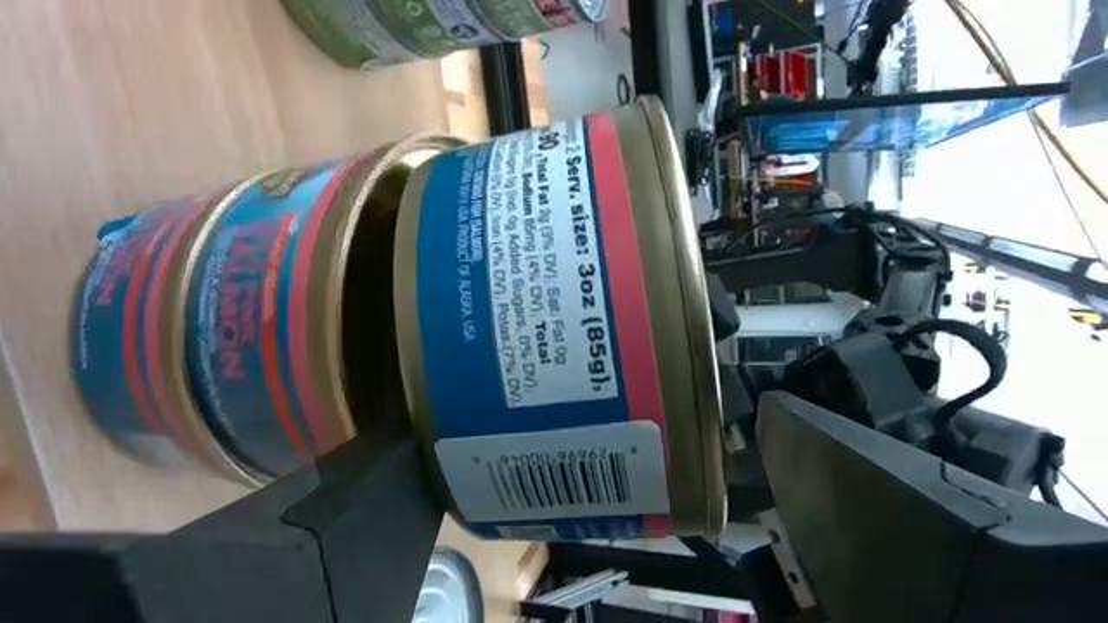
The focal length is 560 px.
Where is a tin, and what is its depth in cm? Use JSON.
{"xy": [551, 293], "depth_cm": 8.2}
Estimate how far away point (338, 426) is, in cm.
9.7
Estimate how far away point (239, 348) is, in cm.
10.1
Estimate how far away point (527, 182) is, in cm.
8.9
